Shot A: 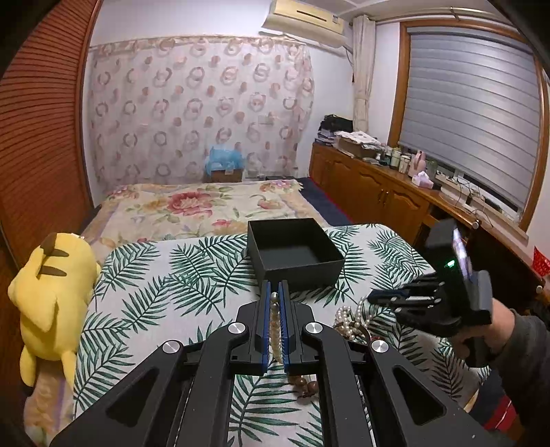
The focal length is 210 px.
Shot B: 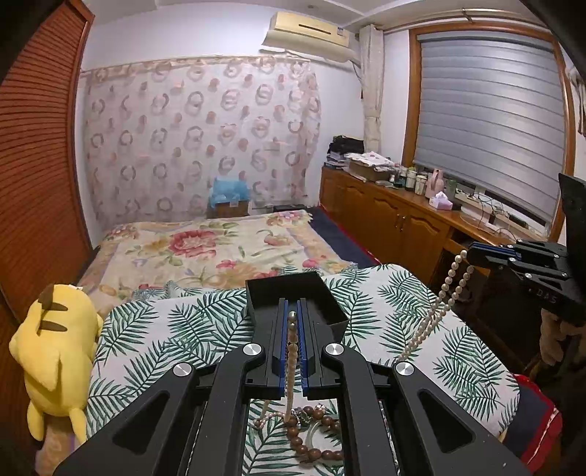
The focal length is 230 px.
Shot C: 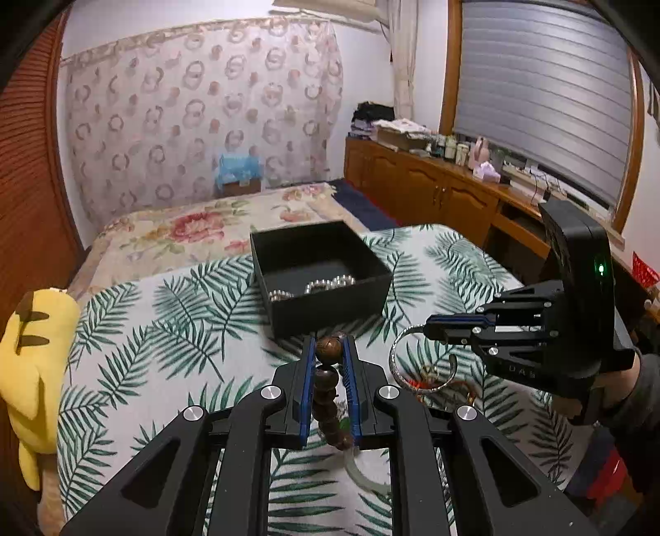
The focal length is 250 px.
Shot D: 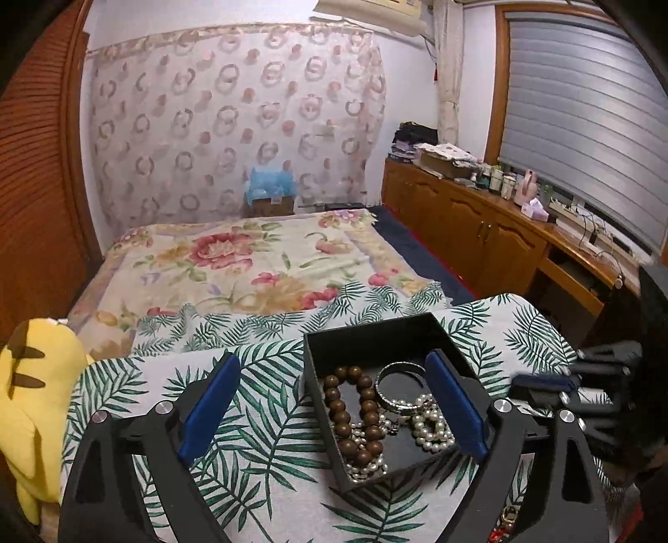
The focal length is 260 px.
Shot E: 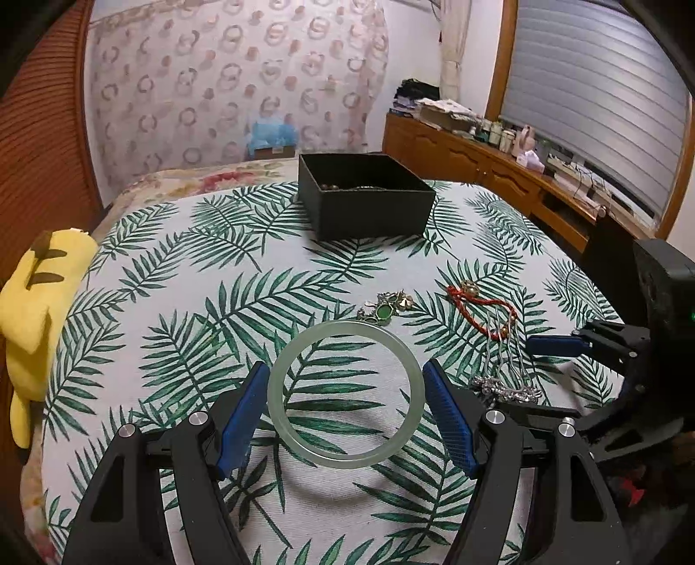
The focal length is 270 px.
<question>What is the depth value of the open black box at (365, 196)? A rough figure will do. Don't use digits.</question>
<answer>twenty-four centimetres</answer>
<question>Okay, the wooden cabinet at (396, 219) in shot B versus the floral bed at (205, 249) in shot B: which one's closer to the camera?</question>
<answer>the floral bed</answer>
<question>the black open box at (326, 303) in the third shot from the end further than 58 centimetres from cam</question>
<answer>no</answer>
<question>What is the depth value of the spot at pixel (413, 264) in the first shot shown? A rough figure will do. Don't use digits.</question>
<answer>forty centimetres</answer>
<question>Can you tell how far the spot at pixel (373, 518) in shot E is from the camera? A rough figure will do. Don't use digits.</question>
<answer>ten centimetres</answer>
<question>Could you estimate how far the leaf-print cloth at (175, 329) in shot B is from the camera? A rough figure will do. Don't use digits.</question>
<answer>thirty-two centimetres</answer>
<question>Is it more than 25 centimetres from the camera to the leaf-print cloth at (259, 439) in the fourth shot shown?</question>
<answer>no</answer>
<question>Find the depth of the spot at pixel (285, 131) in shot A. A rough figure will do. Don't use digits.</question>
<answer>two hundred three centimetres</answer>
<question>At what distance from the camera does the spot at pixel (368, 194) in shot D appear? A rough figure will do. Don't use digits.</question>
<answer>two hundred fifteen centimetres</answer>
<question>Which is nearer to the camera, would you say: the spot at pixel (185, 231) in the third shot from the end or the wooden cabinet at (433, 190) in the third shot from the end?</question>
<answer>the spot at pixel (185, 231) in the third shot from the end</answer>
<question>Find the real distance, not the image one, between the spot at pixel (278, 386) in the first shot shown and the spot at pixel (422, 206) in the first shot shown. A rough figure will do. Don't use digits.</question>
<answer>one hundred forty-one centimetres</answer>
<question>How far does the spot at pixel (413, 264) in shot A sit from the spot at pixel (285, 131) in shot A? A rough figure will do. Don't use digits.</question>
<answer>two hundred centimetres</answer>
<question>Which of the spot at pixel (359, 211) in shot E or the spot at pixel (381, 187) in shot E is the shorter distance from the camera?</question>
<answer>the spot at pixel (359, 211) in shot E</answer>
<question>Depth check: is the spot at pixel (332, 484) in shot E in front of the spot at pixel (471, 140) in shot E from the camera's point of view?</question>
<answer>yes</answer>
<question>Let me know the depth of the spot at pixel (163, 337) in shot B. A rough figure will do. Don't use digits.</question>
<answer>thirty centimetres</answer>
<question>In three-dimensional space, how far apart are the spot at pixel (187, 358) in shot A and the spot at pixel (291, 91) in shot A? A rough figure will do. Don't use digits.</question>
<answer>two hundred thirty-two centimetres</answer>
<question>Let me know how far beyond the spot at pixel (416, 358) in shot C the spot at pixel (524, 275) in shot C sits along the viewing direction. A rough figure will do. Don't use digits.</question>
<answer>ninety-seven centimetres</answer>
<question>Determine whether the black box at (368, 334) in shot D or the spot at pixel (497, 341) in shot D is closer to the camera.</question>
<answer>the black box at (368, 334) in shot D</answer>
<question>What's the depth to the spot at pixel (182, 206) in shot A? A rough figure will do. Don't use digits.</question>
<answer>one hundred ten centimetres</answer>
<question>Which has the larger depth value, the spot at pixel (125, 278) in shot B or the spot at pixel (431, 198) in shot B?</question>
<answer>the spot at pixel (431, 198) in shot B</answer>
